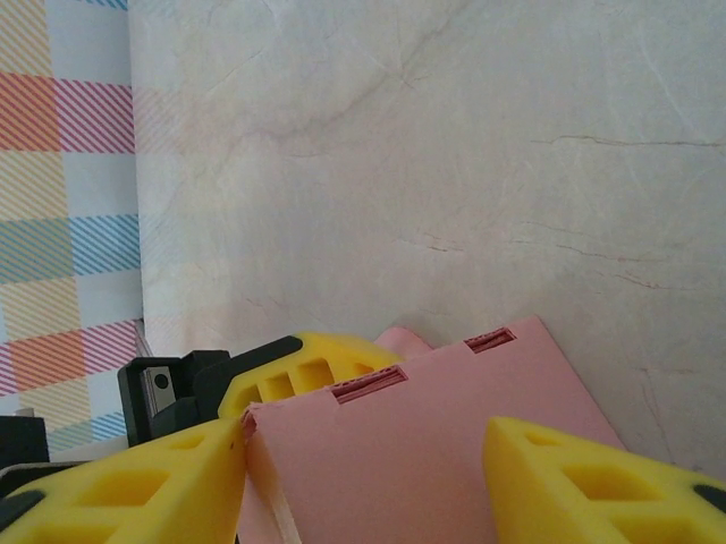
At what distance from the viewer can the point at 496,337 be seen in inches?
5.35

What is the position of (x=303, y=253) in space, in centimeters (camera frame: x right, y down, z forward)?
(-3.2, -1.2, 26.0)

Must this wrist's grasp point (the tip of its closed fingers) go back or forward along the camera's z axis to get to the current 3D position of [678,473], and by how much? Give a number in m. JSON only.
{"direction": "back", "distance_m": 0.026}

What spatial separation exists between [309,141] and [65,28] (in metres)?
0.475

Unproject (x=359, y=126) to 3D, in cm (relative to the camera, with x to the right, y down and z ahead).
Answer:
(0.1, -6.8, 20.5)

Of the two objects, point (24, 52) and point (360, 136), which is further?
point (24, 52)

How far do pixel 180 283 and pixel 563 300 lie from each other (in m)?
0.417

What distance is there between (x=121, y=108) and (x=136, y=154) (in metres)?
0.086

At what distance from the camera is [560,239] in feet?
0.448

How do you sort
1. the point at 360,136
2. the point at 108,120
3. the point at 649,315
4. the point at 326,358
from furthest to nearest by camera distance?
1. the point at 108,120
2. the point at 360,136
3. the point at 326,358
4. the point at 649,315

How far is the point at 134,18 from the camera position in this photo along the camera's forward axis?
476 millimetres

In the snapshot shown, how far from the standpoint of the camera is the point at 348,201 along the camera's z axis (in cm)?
21.9

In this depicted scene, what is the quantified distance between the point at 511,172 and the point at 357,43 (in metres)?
0.100

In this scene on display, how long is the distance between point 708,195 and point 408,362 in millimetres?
83

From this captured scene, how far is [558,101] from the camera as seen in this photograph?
131 mm

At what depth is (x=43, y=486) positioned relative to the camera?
0.066m

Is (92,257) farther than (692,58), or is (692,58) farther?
(92,257)

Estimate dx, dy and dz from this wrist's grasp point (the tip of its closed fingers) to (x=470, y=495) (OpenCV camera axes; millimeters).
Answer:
(23, 14, 5)

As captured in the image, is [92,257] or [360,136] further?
[92,257]

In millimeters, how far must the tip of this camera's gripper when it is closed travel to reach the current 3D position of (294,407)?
17

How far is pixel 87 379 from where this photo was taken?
70.1 cm

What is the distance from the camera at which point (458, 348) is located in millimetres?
126

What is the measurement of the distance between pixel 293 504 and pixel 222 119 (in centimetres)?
30.4

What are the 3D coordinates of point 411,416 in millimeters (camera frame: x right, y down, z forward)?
(13, 34, 105)

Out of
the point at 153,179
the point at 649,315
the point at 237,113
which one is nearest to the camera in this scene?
the point at 649,315

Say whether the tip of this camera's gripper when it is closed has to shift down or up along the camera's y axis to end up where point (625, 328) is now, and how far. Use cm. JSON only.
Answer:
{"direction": "up", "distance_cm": 2.0}

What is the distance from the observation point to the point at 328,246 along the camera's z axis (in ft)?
0.785
